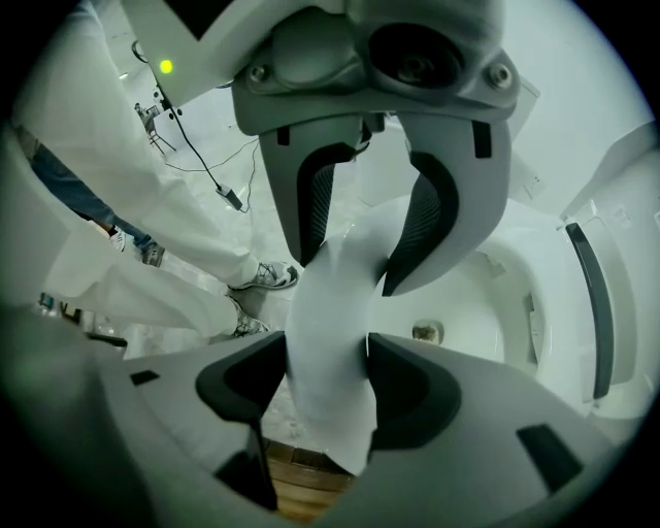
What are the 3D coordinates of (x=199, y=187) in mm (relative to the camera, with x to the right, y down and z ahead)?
(-973, -533, 918)

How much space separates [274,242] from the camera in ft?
2.156

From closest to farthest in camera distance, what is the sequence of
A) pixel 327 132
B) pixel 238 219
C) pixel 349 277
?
pixel 327 132 → pixel 349 277 → pixel 238 219

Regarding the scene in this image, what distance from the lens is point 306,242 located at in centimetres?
9.1

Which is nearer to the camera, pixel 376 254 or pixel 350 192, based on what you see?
pixel 376 254

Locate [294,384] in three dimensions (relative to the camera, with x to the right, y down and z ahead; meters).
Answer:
(-0.020, 0.073, 0.075)

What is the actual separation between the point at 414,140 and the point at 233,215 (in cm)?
92.2

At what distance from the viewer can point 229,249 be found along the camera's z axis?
0.367 m

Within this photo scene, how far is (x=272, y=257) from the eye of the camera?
629 millimetres

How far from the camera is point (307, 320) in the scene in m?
0.086

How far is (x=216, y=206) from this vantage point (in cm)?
80.1

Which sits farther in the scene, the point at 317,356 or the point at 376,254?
the point at 376,254

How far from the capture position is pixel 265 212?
73.5cm

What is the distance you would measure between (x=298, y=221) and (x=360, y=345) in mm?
79

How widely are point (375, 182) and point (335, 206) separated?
0.218m

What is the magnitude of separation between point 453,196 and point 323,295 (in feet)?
0.265

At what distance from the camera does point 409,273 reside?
7.3 centimetres
